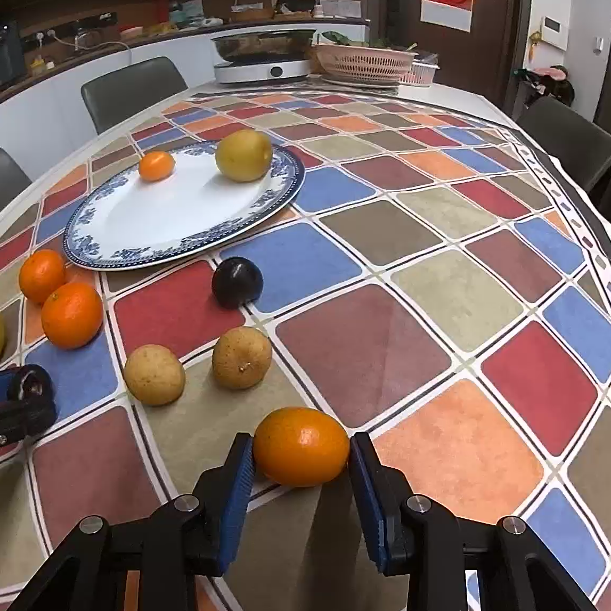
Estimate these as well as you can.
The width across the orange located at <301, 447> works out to 0.03 m.
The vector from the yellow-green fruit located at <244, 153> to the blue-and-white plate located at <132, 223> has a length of 0.11 m.
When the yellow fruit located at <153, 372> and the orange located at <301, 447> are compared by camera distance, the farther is the yellow fruit.
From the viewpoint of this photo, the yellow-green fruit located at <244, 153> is 0.22 m away.
